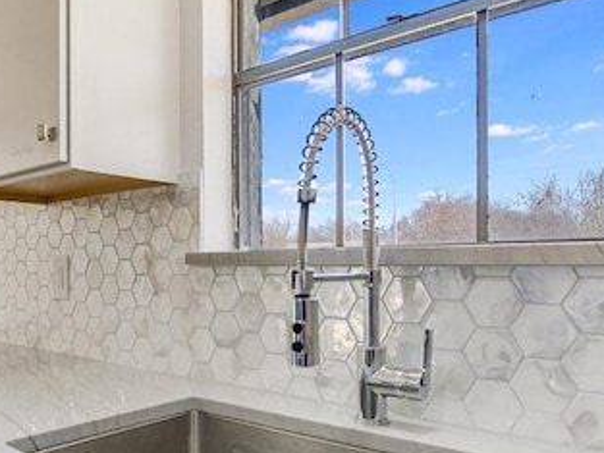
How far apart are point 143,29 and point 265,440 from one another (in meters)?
0.95

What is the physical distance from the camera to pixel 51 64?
1.19 m

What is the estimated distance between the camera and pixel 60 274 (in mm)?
1638

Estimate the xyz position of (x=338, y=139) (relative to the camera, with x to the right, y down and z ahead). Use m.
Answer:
(0.07, -0.18, 1.27)

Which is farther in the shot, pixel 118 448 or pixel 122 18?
pixel 122 18

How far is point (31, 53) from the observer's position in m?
1.25

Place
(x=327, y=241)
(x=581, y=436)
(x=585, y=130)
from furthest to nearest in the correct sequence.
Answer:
(x=327, y=241), (x=585, y=130), (x=581, y=436)

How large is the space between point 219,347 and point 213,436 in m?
0.23

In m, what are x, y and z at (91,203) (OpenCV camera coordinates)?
(-0.60, -0.07, 1.57)

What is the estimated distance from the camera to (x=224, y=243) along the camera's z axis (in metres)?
1.36

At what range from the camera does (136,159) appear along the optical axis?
1280 mm

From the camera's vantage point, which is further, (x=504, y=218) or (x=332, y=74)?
(x=332, y=74)

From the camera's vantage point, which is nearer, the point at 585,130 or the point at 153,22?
the point at 585,130

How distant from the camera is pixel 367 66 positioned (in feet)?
4.14

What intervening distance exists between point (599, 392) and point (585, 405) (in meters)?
0.03

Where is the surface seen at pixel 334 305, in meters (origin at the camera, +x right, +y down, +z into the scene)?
(0.06, 0.15, 1.10)

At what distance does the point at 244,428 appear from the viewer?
3.39 ft

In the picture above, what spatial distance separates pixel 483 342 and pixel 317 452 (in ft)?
1.05

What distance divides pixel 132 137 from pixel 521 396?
0.93 meters

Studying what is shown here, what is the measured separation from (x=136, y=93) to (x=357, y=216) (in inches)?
22.6

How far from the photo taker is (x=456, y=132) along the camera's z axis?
1.13m

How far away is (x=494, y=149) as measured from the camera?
3.54 feet

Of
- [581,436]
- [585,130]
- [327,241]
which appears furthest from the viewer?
[327,241]
